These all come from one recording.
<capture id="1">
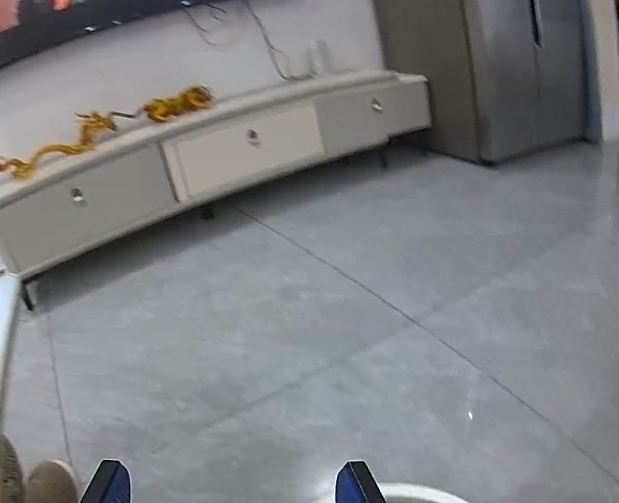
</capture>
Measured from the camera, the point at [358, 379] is 0.88 m away.
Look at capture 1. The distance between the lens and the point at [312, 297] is 1.16 m.
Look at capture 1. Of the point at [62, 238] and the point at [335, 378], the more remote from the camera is the point at [62, 238].
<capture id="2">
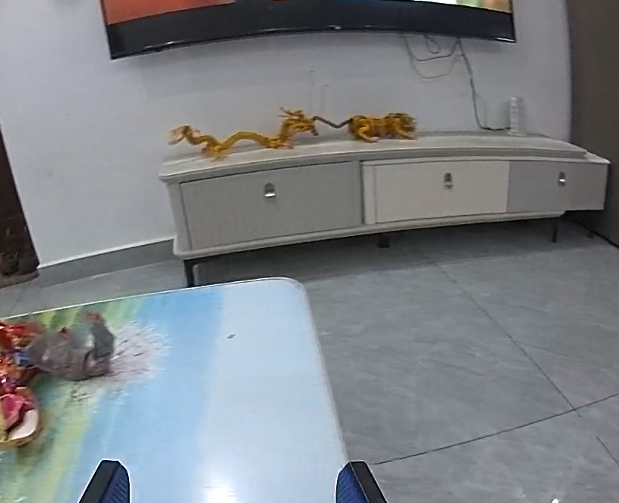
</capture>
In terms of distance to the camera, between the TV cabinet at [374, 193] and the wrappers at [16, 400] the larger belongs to the TV cabinet.
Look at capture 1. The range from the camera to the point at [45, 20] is 1.28 m.
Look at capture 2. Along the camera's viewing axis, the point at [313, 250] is 1.77 m out.
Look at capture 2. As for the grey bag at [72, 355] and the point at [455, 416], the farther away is the point at [455, 416].
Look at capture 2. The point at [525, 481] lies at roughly 0.74 m from the camera.
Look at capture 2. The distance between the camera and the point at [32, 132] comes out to 1.47 m.
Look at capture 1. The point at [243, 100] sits 1.67 m from the camera.
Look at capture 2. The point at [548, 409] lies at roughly 0.91 m from the camera.
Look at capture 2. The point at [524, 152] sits 1.65 m from the camera.
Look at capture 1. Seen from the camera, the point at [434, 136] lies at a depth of 2.05 m.
